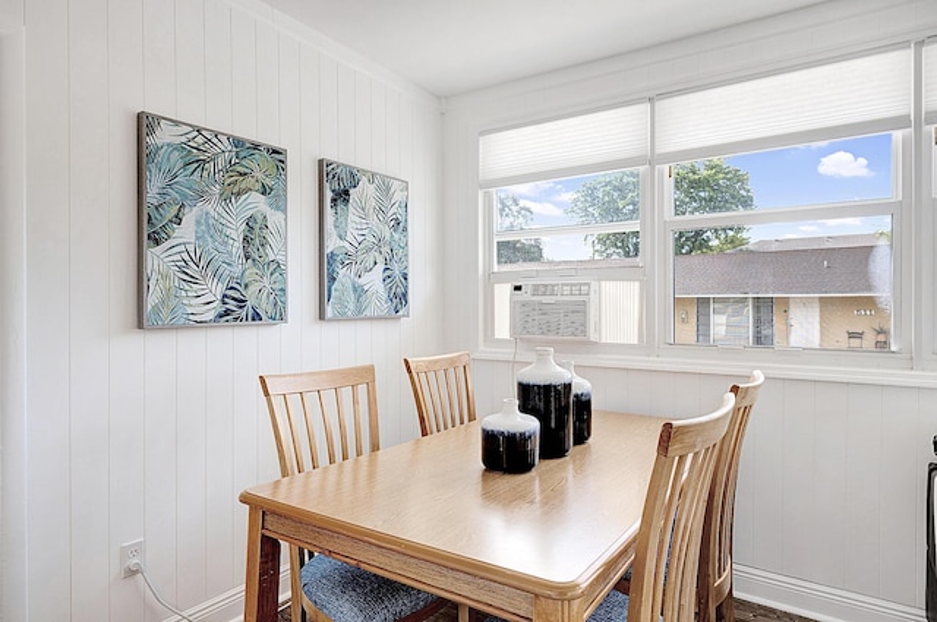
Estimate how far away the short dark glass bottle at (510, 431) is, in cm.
162.9
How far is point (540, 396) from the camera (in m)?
1.798
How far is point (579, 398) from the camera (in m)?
2.006
